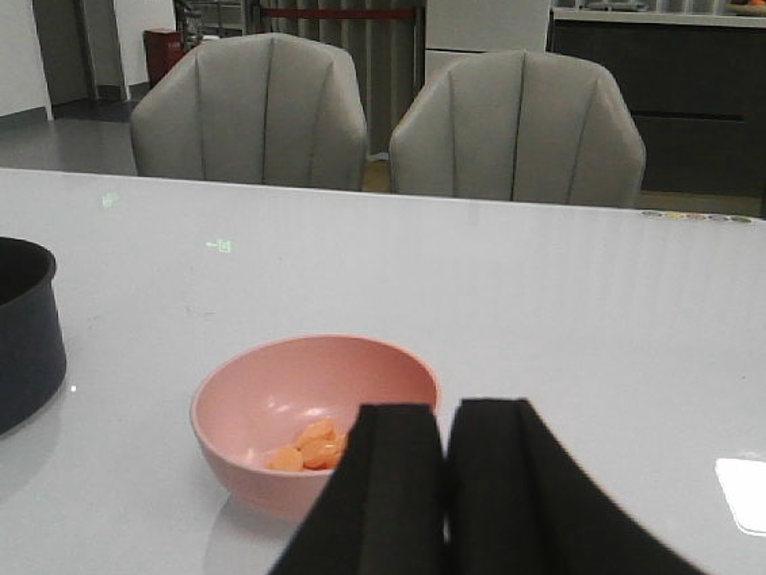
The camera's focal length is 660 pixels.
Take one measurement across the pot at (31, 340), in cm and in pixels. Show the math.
True size ≈ 12.0 cm
Edge pixels: (33, 244), (33, 413)
Size in pixels = 413 - 244 = 169 px
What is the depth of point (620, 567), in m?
0.071
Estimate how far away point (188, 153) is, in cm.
139.7
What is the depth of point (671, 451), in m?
0.434
